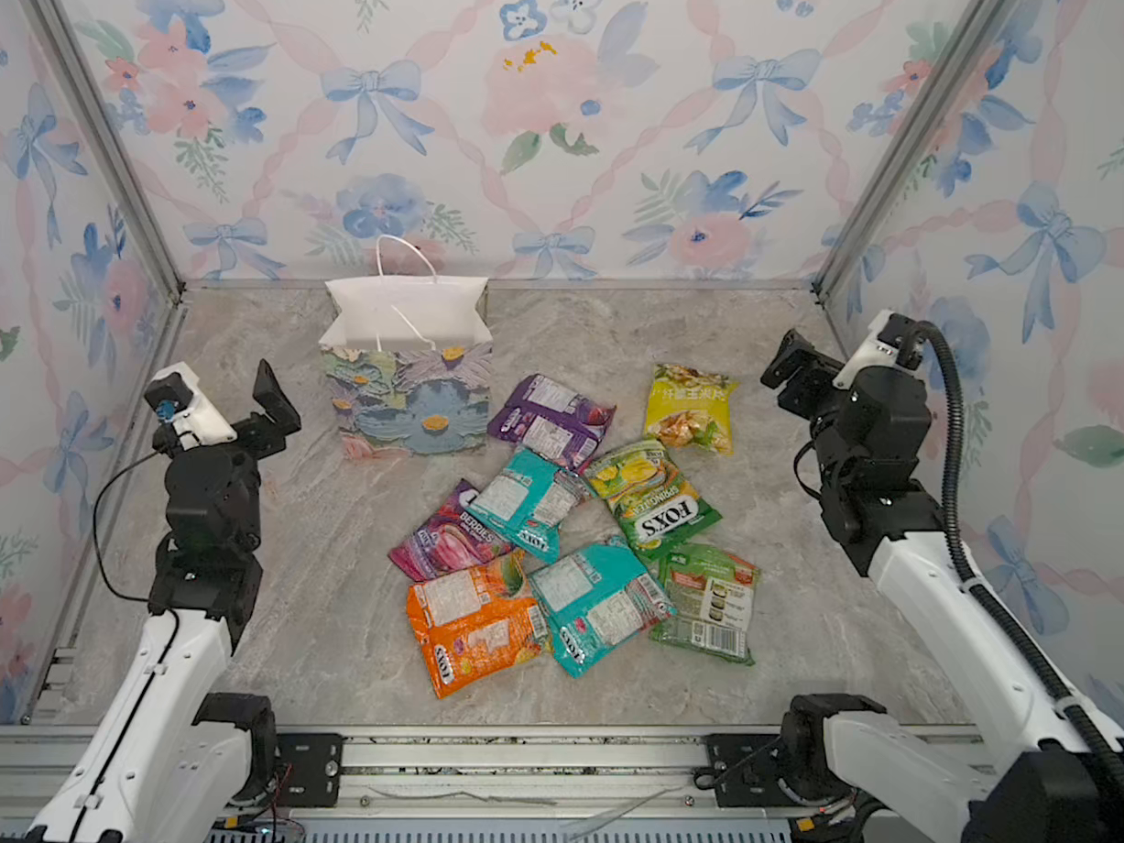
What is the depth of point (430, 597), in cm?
84.5
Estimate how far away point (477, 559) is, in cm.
88.3
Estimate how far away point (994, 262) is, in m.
0.884
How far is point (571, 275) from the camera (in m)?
1.263
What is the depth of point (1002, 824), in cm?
42.0
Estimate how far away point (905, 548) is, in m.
0.548
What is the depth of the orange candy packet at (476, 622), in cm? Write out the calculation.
Physical span: about 15.1 cm
Endpoints: (417, 644), (534, 599)
Span in the image = sqrt((534 - 417)^2 + (644 - 599)^2) = 125 px
Focal length: about 680 px
Distance = focal length * physical span / span in the image = 680 * 15.1 / 125 = 82.1 cm
